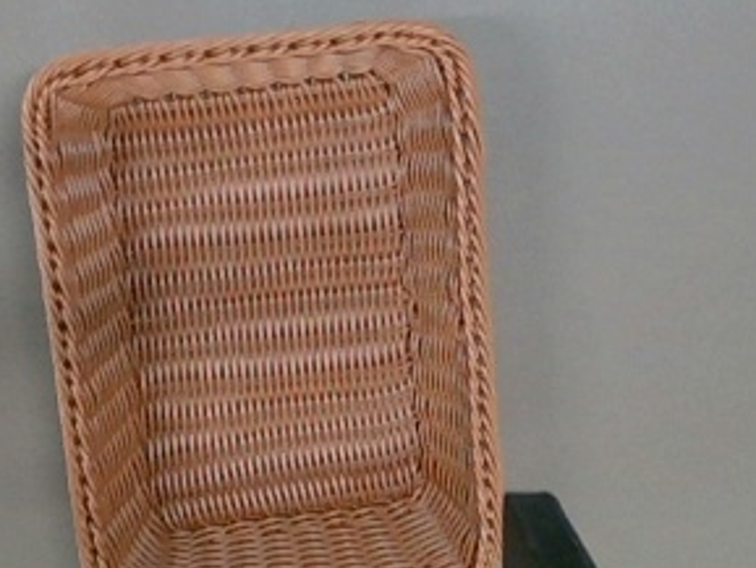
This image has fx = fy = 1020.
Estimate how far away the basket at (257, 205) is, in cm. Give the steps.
Real size ≈ 23.8 cm
Opposite edges: (52, 349), (484, 307)
Size in pixels = sqrt((484 - 52)^2 + (349 - 307)^2) = 434 px
Depth = focal length * real size / size in pixels = 1020 * 23.8 / 434 = 55.9 cm
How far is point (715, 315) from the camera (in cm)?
61.2
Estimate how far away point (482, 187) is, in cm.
53.6
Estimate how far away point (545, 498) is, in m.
0.14
